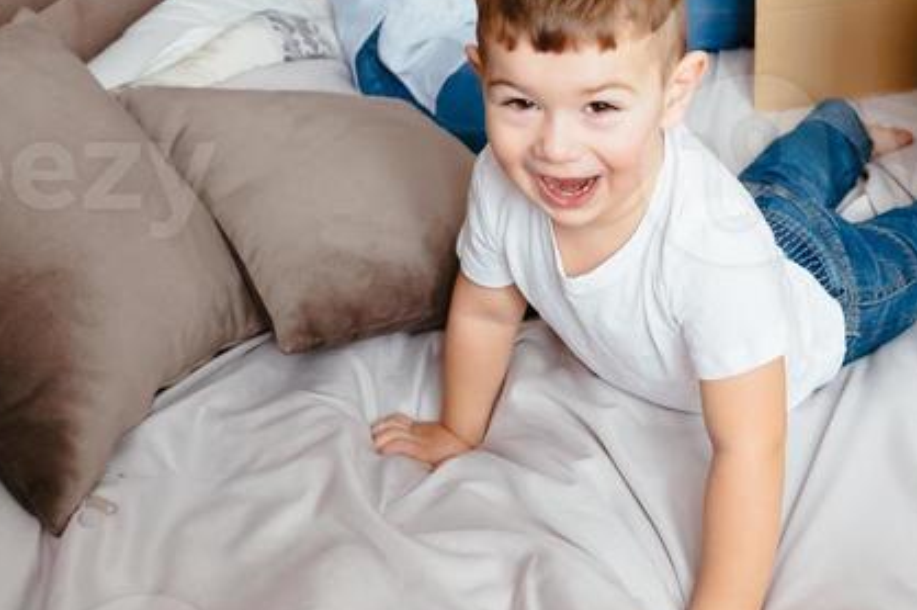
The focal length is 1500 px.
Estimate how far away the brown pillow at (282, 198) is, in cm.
117.6
